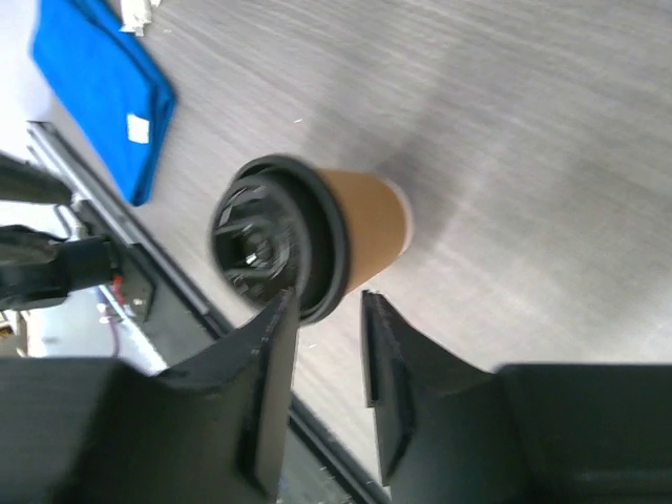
- d_depth(the spot at [79, 44], the spot at [470, 244]): 22.7 centimeters
- distance between the spot at [78, 119] and the spot at [470, 244]: 51.0 centimeters
- the spot at [78, 119] depth (from camera): 51.1 centimeters
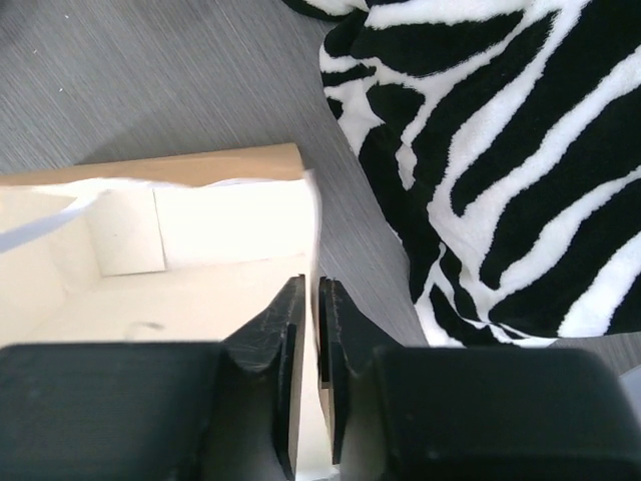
- d_depth(the spot at [365, 203], the spot at [207, 446]): 36.8 centimeters
- distance between the spot at [207, 446] and the spot at [475, 411]: 2.2 centimeters
- the spot at [81, 85] depth (from camera): 34.6 centimeters
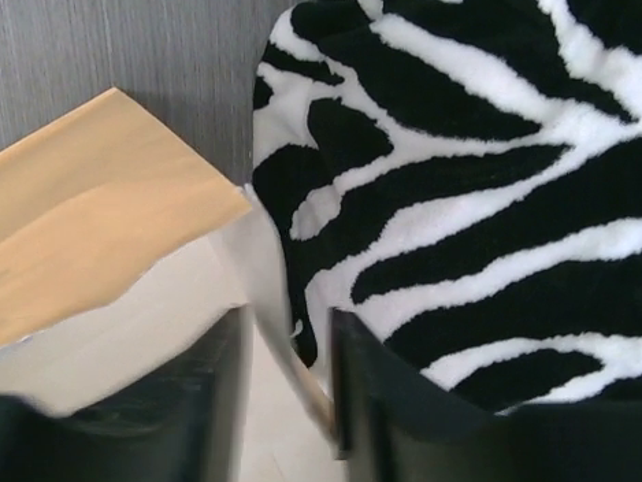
- d_depth(the spot at [486, 247], the spot at [431, 406]): 19.9 centimeters
- distance between the spot at [401, 254] and the spot at [442, 69]: 9.6 centimeters
- the spot at [442, 69] depth (from camera): 25.6 centimeters
